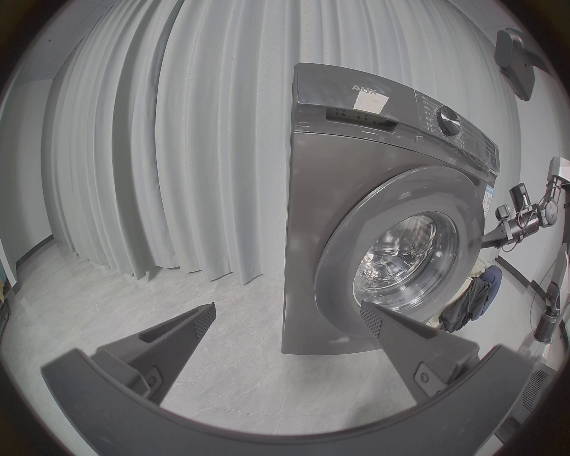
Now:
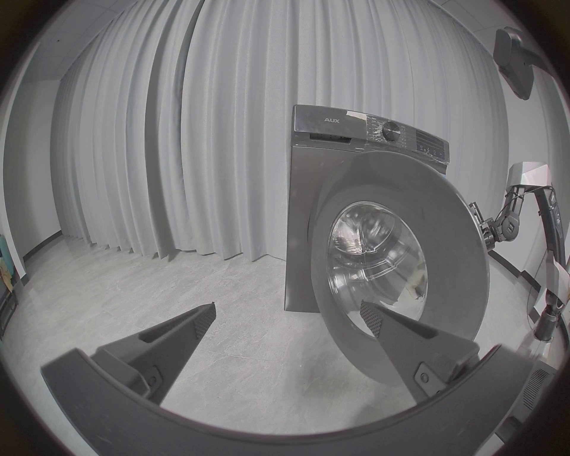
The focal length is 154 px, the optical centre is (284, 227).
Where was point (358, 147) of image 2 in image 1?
[405, 139]
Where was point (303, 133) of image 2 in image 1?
[315, 107]
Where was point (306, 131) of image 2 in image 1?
[321, 104]
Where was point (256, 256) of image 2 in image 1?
[248, 279]
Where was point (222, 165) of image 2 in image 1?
[203, 166]
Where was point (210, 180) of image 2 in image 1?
[190, 186]
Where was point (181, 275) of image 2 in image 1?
[162, 297]
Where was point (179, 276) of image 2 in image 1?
[159, 299]
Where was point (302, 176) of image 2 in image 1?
[311, 187]
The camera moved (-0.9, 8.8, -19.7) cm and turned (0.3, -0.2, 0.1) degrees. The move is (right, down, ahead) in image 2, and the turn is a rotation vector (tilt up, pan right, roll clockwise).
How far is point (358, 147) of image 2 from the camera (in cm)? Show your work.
Same point in image 1: (405, 139)
Lens distortion: too large to triangulate
Estimated depth ≈ 39.4 cm
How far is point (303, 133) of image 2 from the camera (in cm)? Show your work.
Same point in image 1: (315, 107)
Lens distortion: too large to triangulate
Estimated depth ≈ 38.7 cm
